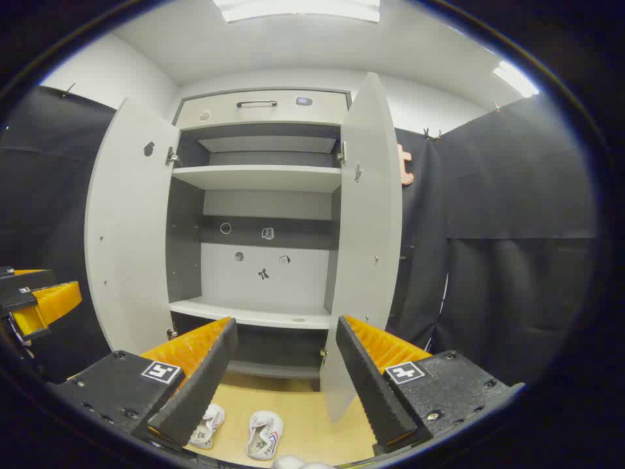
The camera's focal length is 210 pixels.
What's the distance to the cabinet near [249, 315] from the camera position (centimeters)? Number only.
51.8
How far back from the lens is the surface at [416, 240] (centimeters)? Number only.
106.4
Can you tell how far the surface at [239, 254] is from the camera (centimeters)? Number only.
74.8
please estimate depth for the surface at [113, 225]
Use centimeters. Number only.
26.7
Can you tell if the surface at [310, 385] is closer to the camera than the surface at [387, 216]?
no
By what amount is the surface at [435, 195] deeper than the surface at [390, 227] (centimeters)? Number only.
83.3
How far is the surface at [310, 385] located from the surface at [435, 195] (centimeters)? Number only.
125.0
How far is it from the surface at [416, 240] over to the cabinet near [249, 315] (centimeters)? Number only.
95.7
